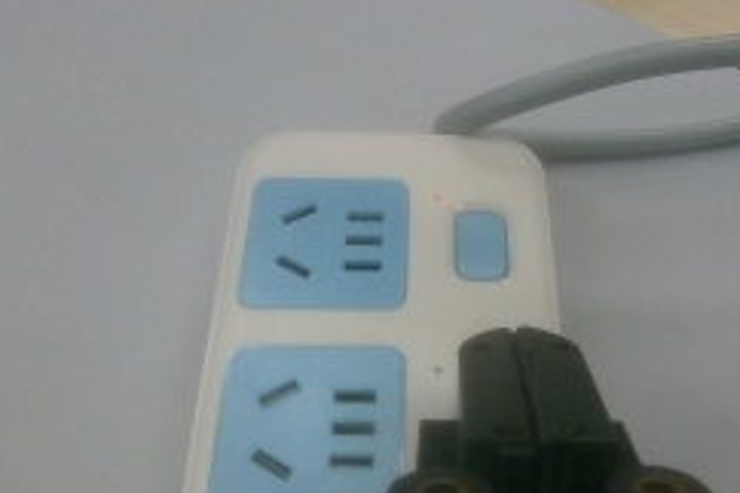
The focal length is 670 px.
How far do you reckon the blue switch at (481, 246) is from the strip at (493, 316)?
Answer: 1.7 centimetres.
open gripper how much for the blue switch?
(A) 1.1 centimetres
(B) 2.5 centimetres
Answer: A
